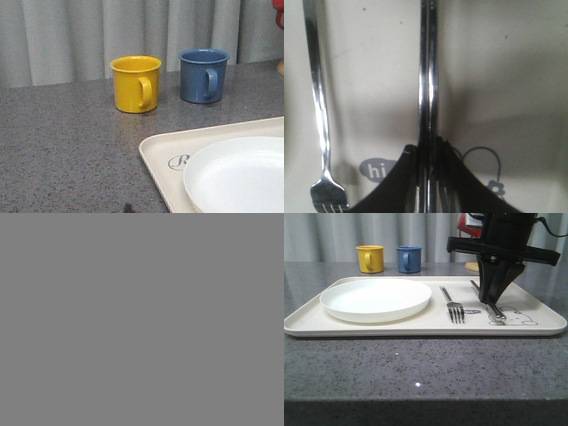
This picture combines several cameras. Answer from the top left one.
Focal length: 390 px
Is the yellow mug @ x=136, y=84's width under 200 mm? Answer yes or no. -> Yes.
